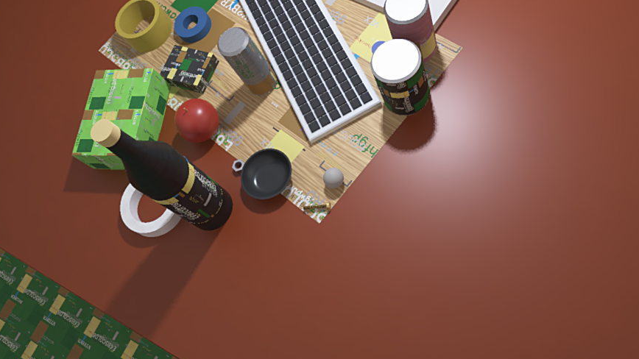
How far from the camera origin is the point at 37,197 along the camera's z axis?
3.648 feet

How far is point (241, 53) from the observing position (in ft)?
3.07

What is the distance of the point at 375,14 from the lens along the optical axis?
1.04m

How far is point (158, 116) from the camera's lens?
107.8cm

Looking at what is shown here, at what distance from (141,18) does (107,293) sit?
21.28 inches

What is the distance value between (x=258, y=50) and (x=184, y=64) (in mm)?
185

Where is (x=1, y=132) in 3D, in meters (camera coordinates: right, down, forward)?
(-0.628, -0.094, 1.198)

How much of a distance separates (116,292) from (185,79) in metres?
0.38

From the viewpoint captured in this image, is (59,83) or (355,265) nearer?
(355,265)

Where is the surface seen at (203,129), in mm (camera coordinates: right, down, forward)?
(-191, -82, 1001)

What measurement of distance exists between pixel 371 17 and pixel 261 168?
12.72 inches

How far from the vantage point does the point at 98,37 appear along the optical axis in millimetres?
1216

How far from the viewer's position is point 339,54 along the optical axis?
1016 mm

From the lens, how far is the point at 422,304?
84.7 centimetres

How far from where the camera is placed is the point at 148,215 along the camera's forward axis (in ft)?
3.38

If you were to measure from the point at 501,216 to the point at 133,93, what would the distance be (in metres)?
0.64

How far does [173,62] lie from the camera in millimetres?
1098

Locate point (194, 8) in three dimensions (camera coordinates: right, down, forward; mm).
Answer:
(-235, -322, 1143)

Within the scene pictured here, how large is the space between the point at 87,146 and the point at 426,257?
0.60 meters
